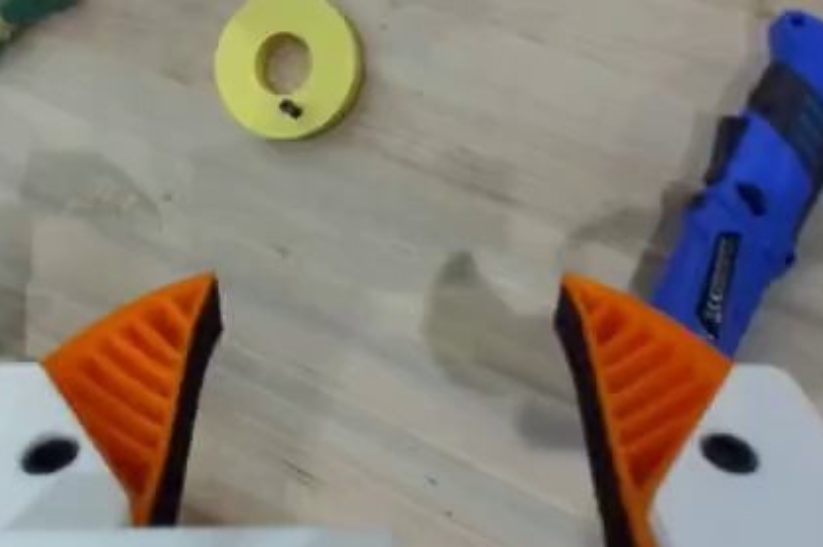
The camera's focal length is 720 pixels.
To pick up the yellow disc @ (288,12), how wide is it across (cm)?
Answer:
8.6 cm
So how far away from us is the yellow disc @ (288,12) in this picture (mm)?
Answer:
422 mm
